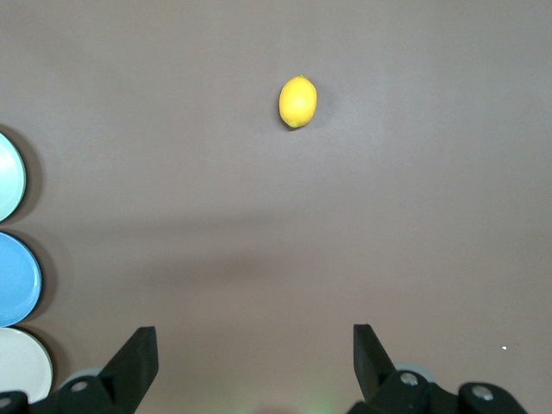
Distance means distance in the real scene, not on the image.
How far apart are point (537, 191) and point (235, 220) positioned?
566 mm

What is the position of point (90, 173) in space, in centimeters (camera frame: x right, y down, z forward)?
(-35.4, -6.5, 62.8)

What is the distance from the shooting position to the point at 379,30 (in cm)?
58.1

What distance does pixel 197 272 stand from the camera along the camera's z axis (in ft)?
2.135

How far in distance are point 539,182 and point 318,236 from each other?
1.379ft

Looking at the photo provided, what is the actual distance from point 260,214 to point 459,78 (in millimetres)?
433

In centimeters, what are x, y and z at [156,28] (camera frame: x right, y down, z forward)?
(-21.6, -32.1, 58.8)

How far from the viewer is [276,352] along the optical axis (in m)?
0.671

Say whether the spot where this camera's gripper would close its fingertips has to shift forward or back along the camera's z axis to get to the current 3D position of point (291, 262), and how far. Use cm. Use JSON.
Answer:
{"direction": "forward", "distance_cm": 48.1}

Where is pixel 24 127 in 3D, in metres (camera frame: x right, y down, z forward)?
(-0.474, -0.152, 0.618)

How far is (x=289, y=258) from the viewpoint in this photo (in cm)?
64.3

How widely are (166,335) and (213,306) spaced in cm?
11.6

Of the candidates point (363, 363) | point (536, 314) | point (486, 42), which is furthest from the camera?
point (536, 314)

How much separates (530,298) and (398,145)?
0.400 m

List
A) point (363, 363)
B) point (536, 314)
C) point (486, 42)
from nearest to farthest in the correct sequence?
point (363, 363), point (486, 42), point (536, 314)

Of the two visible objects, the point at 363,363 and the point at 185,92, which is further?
the point at 185,92

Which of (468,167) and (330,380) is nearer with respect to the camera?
(468,167)

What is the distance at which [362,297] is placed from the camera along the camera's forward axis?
0.651m

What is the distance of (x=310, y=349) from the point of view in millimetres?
669

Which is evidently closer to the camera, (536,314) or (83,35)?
(83,35)

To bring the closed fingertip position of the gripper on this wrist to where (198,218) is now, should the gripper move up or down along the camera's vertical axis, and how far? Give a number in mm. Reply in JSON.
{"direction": "up", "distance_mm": 40}

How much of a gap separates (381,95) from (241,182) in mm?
298

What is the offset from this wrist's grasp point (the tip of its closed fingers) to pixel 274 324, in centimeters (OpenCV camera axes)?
(0.4, 17.2, 49.9)

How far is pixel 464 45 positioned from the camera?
581 mm

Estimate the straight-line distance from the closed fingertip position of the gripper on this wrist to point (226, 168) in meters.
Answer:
0.484

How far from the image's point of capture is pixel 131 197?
633mm

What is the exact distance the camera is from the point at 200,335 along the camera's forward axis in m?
0.669
